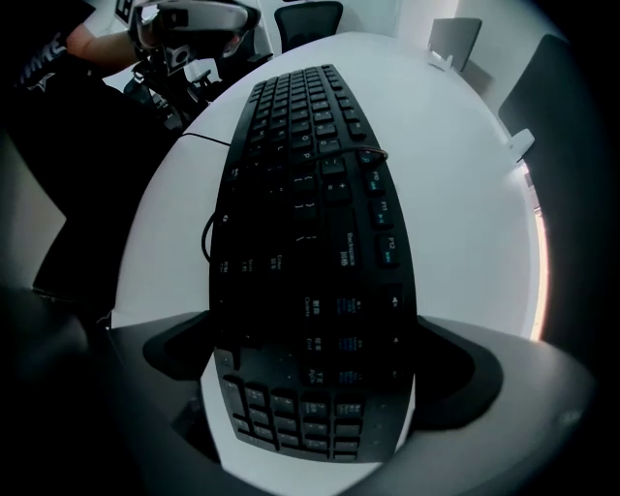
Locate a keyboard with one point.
x=310, y=195
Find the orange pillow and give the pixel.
no orange pillow in this image
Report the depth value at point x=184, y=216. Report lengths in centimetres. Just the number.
12.5
